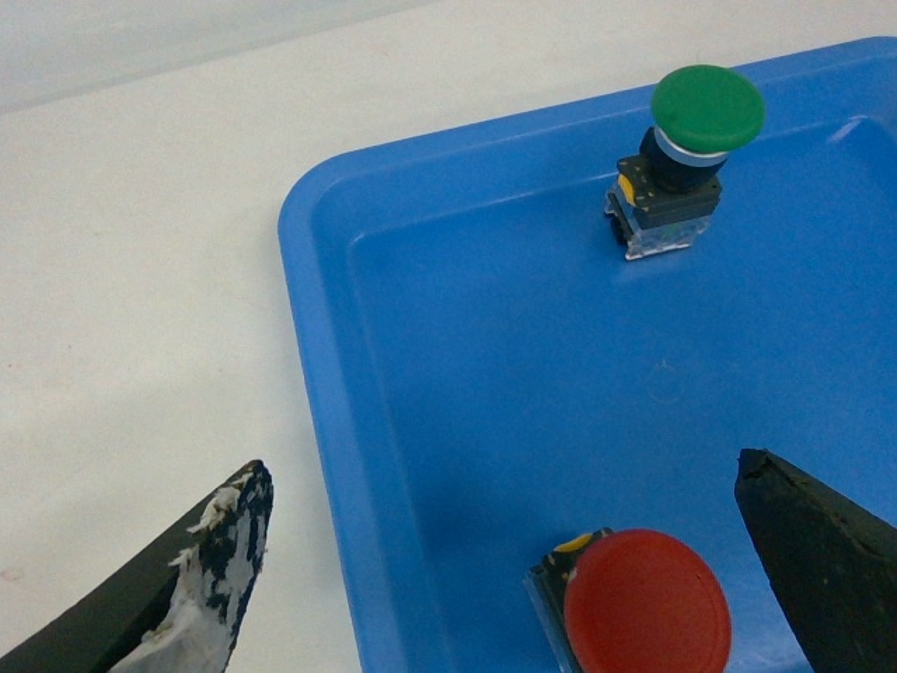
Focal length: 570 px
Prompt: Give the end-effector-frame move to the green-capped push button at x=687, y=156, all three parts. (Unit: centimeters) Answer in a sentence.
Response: 6.9 centimeters to the right, 3.0 centimeters up and 12.7 centimeters forward to get there.

